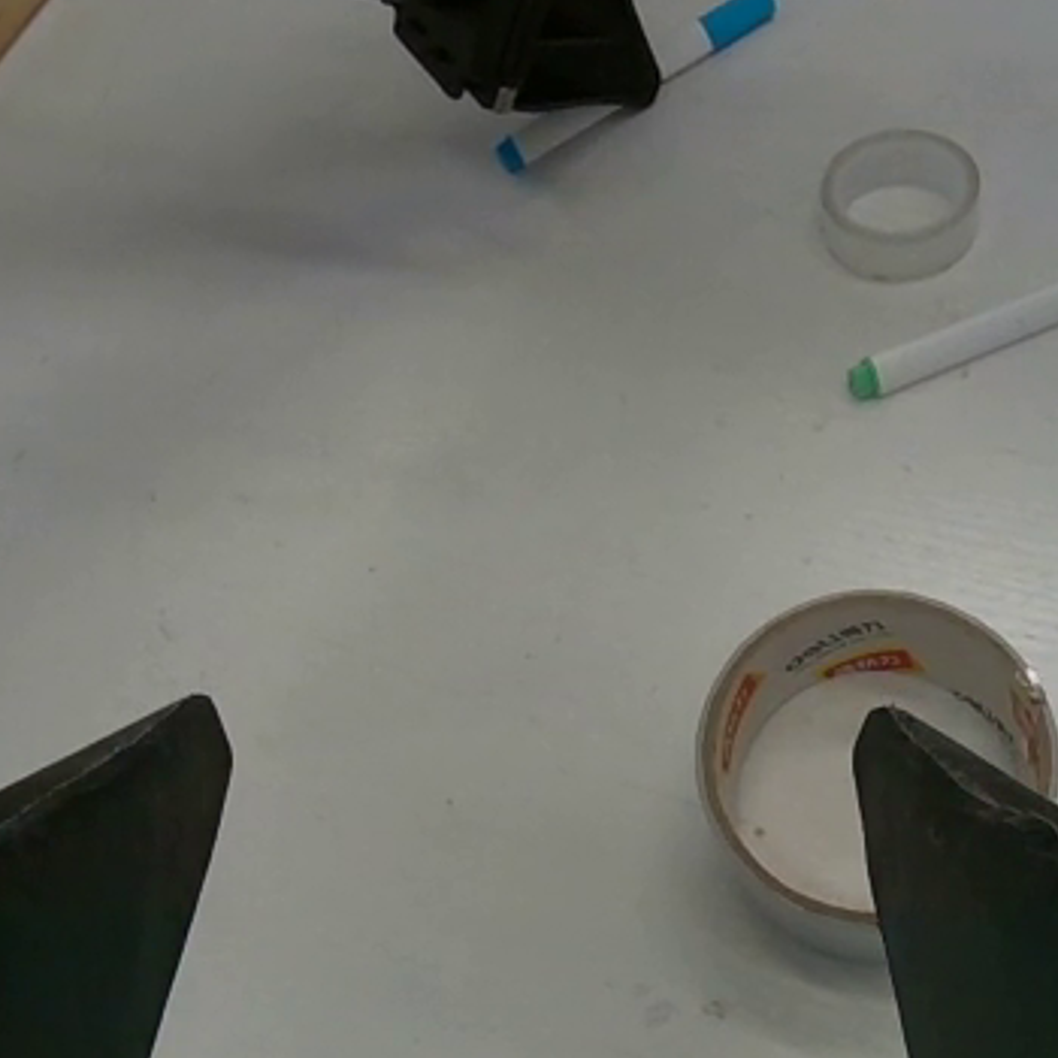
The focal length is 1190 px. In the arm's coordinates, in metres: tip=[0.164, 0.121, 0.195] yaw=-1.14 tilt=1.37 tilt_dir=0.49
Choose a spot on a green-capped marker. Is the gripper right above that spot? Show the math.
Green-capped marker: at (1038, 312)
Going straight down, the gripper lands at: (733, 986)
Offset right in the picture ≈ 0.105 m
Offset up in the picture ≈ 0.196 m
Picture right, in the arm's axes = (cos(yaw), sin(yaw)) = (cos(-1.14), sin(-1.14)) = (0.418, -0.909)
Picture up, in the arm's axes = (-sin(yaw), cos(yaw)) = (0.909, 0.418)
Move = offset right * picture right + offset up * picture up = 0.105 * (0.418, -0.909) + 0.196 * (0.909, 0.418) = (0.222, -0.014) m
Target = tip + move = (0.164, 0.121) + (0.222, -0.014) = (0.386, 0.107) m
Distance to move = sqrt(0.222^2 + (-0.014)^2) = 0.222 m
Lined up (within 0.02 m)? 0.222 >= 0.02, so no
